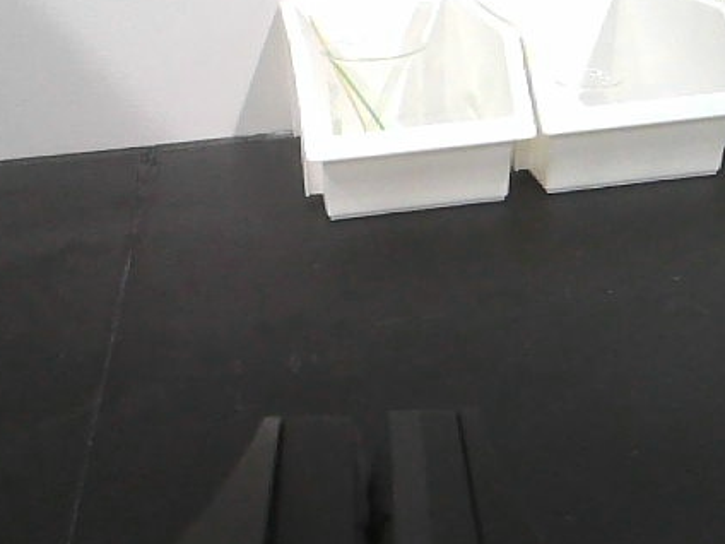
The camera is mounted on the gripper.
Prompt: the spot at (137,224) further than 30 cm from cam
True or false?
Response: true

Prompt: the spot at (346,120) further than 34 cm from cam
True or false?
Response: true

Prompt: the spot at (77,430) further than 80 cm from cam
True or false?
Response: false

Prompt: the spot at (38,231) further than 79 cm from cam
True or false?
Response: false

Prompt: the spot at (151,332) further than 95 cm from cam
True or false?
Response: false

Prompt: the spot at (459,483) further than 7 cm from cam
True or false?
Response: true

